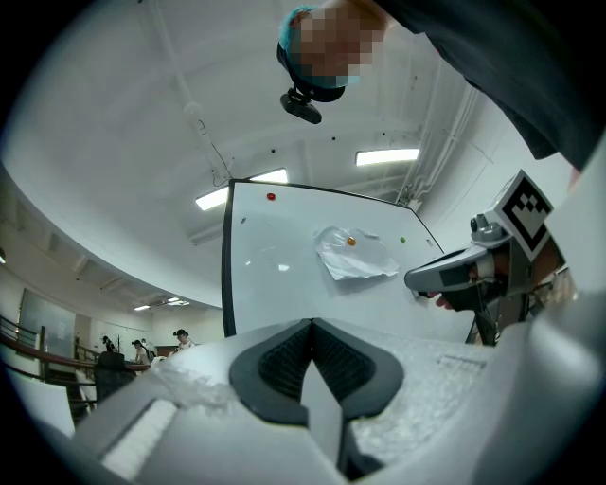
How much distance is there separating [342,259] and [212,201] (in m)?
1.867

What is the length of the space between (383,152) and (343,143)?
0.871m

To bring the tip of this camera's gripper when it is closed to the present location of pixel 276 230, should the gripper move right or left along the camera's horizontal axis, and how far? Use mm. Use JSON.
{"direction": "left", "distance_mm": 94}

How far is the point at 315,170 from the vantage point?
2541 millimetres

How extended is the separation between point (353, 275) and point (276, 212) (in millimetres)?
292

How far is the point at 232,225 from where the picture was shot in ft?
1.157

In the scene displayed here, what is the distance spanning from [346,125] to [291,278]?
2776 mm

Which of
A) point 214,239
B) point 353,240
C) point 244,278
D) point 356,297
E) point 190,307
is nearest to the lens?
point 244,278

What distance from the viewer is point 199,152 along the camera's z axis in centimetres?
163.3

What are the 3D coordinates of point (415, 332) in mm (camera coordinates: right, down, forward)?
(331, 267, 338)

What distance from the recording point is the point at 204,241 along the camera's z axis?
2.929 m

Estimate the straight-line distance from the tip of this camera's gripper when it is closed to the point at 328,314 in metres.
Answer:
0.215

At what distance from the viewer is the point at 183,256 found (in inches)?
109.44

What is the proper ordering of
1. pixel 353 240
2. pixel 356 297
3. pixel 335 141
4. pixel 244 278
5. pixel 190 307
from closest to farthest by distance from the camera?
pixel 244 278 < pixel 356 297 < pixel 353 240 < pixel 335 141 < pixel 190 307

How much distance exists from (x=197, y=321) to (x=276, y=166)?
4.572 m

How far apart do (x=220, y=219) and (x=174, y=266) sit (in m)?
1.620

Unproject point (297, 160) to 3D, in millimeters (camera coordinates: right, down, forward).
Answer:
(-175, -1512, 2310)

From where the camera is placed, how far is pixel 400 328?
1.088 feet

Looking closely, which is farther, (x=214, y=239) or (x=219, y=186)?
(x=214, y=239)

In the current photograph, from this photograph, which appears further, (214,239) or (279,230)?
(214,239)

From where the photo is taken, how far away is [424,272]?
0.442 feet

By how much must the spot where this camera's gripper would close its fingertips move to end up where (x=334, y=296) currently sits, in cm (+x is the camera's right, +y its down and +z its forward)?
(5.7, 7.0, 21.8)

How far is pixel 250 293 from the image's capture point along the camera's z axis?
0.272 m

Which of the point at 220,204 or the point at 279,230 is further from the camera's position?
the point at 220,204

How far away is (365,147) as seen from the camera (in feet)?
7.717

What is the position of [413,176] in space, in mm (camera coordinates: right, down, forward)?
(2383, -1561, 2610)

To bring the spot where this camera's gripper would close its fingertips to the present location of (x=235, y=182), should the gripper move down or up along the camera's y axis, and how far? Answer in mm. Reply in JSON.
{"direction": "up", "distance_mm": 284}
